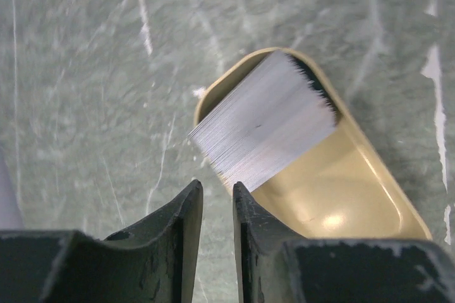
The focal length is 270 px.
**Question:** Along the approach axis only, how far from the fingertips to the oval tan tin tray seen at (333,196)? Roughly is fine.
**Answer:** 3 cm

**Question:** Relative to the gripper, is the oval tan tin tray on the left?
Options: Yes | No
**Answer:** No

